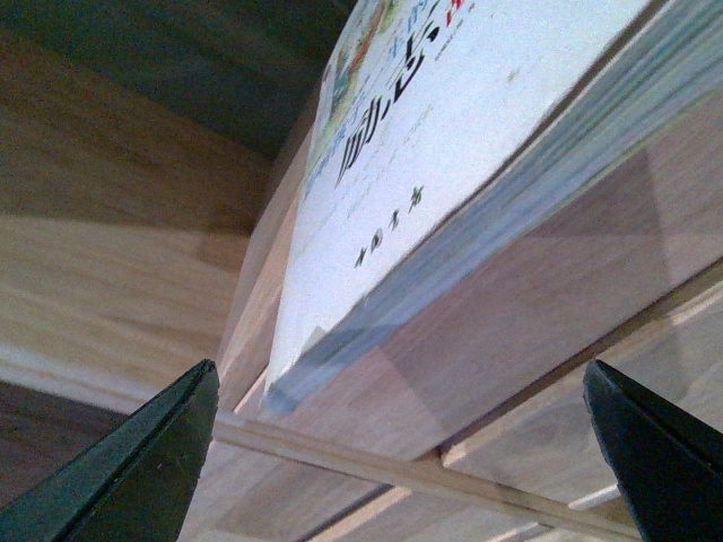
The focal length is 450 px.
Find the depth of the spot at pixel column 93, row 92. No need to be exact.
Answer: Somewhere near 40 centimetres.
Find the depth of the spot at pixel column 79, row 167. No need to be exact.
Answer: Somewhere near 33 centimetres.
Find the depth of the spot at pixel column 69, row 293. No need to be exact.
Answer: Somewhere near 26 centimetres.
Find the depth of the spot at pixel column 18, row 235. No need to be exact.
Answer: Somewhere near 27 centimetres.
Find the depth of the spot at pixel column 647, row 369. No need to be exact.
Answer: Somewhere near 23 centimetres.
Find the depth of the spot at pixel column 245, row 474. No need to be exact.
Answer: Somewhere near 32 centimetres.
